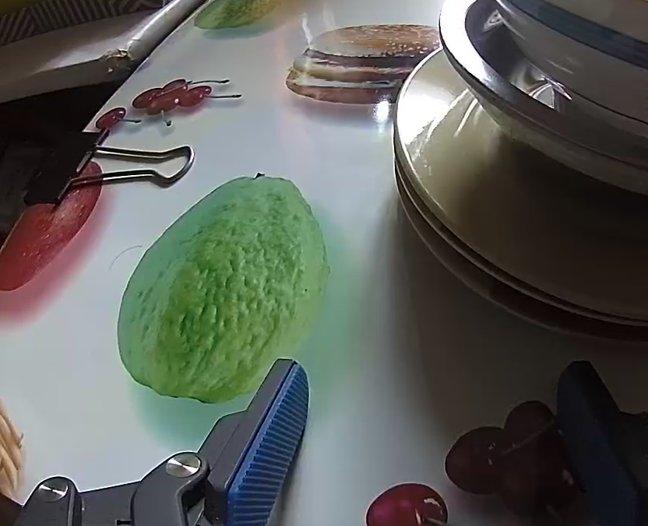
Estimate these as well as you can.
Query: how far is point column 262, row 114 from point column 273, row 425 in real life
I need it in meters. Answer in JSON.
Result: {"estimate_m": 0.151}
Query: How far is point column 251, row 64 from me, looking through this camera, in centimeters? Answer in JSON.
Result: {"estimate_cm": 24.2}
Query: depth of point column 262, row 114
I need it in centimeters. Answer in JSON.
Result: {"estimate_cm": 21.1}
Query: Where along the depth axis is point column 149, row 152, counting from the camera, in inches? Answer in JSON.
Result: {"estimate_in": 8.1}
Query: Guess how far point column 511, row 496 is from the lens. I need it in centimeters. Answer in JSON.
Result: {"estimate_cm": 9.9}
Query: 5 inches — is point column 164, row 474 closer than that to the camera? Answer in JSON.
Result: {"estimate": true}
